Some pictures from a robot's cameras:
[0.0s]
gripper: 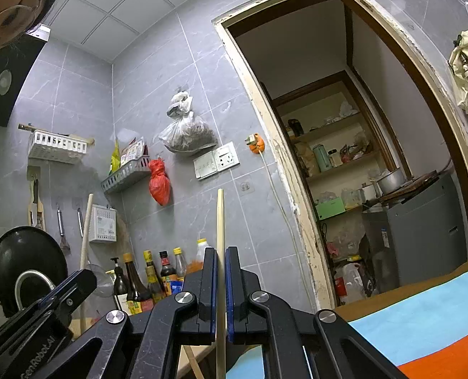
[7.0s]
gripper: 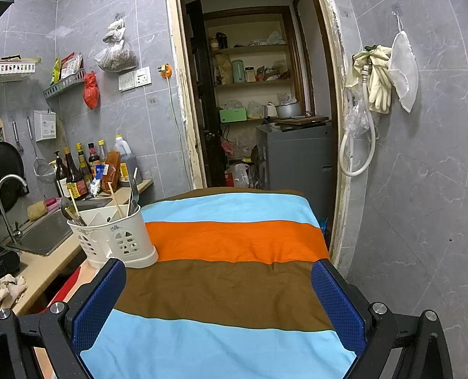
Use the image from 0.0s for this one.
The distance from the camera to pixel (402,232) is seventy-nine centimetres.
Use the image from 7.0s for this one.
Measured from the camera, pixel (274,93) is two hundred eleven centimetres away.
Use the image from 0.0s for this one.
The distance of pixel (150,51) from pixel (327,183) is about one hundred seventy-five centimetres.
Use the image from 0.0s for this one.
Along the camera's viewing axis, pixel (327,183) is one hundred ninety centimetres out.
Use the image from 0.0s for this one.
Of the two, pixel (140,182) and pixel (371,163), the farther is pixel (371,163).
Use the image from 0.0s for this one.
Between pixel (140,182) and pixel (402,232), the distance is one hundred twenty-five centimetres.
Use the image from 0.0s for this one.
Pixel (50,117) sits seventy-one centimetres from the camera.
